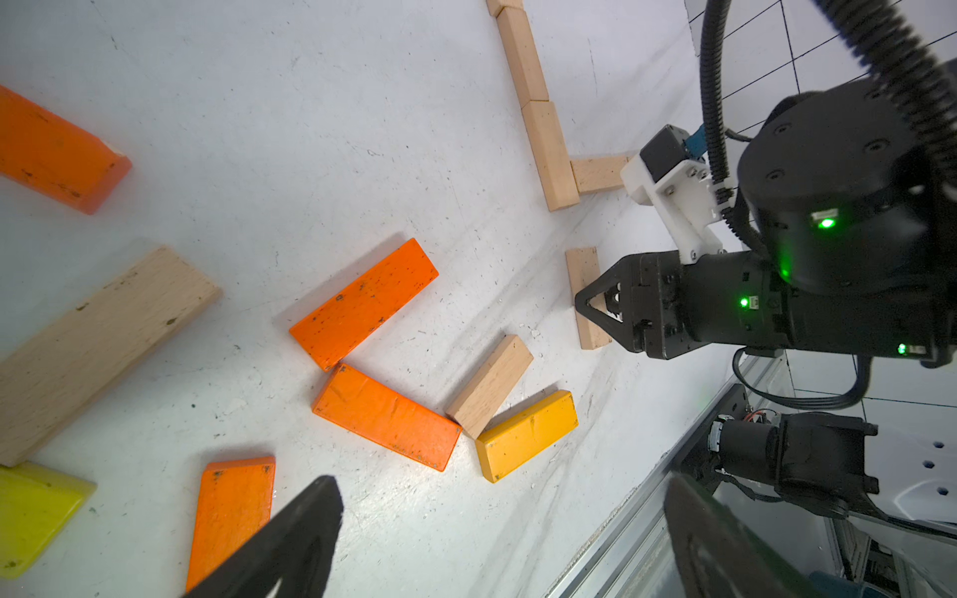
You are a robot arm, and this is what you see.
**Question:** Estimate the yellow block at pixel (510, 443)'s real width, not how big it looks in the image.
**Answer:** 34mm

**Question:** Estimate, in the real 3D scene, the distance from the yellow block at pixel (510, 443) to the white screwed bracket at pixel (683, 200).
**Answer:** 204mm

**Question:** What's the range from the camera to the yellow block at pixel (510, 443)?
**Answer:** 246mm

